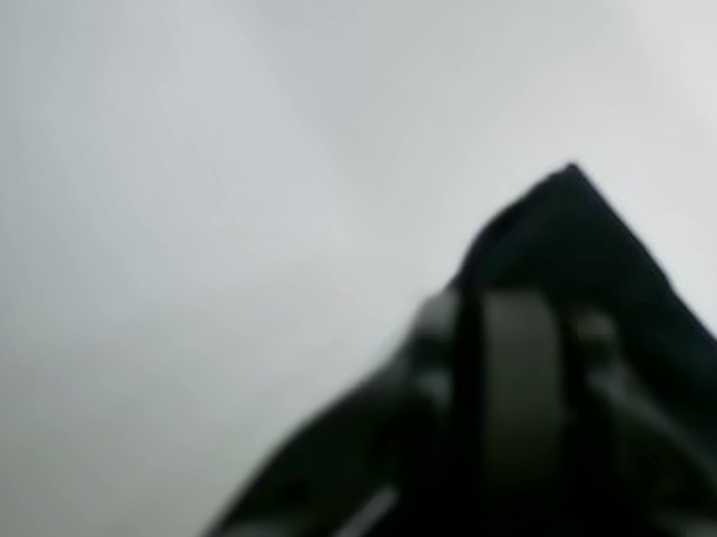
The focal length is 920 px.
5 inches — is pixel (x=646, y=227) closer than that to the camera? No
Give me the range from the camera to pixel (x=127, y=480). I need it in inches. About 7.6 inches from the camera.
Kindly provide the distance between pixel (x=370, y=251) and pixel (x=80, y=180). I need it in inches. ~2.6 inches
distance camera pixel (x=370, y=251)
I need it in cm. Pixel (x=370, y=251) sits about 22.3 centimetres away.
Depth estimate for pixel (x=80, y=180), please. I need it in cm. 22.4 centimetres, roughly.
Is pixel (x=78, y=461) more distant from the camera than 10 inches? No
